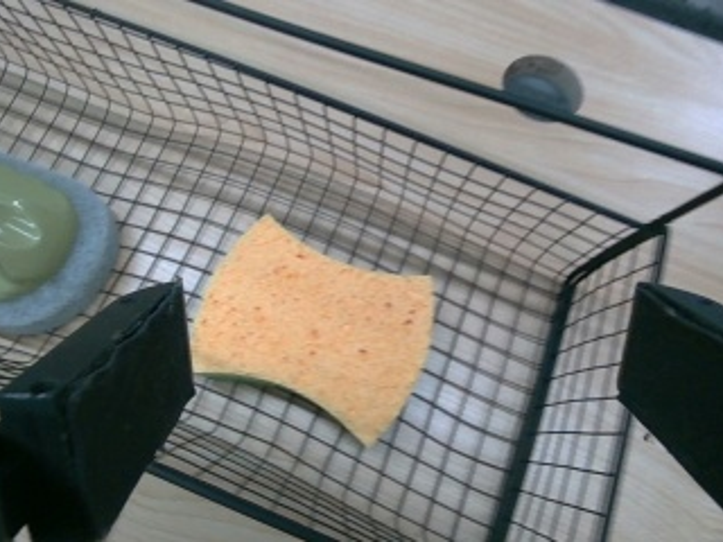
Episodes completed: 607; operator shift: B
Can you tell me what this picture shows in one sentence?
A gripper's two dark jaws are over a black wire basket holding a yellow-orange sponge and a green and grey item, on a light wood surface.
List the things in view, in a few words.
Sponge, wire basket, green and grey item, grey round disc, wood surface, gripper jaws
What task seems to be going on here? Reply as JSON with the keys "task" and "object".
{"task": "picking up or placing an item in a wire basket", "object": "yellow-orange sponge"}
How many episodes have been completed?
607 episodes have been completed.
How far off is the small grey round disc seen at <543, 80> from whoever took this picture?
around 30.9 cm
